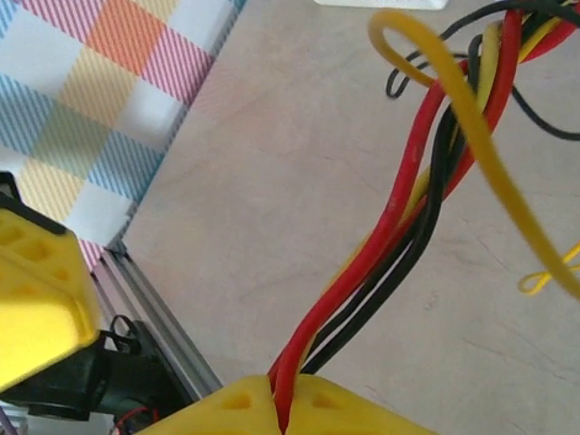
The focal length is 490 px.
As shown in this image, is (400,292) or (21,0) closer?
(400,292)

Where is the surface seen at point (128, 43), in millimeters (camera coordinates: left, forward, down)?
(233, 692, -251)

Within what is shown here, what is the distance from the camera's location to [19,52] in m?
0.62

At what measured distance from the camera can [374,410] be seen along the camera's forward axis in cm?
7.6

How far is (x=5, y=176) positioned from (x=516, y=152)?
11.57 inches

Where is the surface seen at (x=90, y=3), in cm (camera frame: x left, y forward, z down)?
(27.2, 64.9, -29.2)

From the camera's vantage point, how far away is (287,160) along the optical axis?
0.49 m

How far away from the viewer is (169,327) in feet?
1.79

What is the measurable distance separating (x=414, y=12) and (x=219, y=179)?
279mm

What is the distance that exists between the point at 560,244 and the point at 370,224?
5.55 inches

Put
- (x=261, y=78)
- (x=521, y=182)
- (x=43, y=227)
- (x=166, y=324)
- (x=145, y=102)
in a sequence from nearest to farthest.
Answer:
(x=43, y=227) < (x=521, y=182) < (x=166, y=324) < (x=261, y=78) < (x=145, y=102)

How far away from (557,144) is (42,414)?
1.482 ft

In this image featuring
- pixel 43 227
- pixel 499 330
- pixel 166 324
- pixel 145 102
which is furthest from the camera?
pixel 145 102

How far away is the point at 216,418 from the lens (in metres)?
0.07

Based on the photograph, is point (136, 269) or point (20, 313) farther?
point (136, 269)

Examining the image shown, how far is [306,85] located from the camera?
1.705ft

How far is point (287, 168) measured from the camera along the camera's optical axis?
19.31 inches

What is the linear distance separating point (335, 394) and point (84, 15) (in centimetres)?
70.6

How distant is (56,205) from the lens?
27.79 inches

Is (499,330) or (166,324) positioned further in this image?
(166,324)

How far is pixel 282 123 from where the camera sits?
0.53m

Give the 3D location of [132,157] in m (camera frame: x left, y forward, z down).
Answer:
(0.245, 0.746, -0.094)
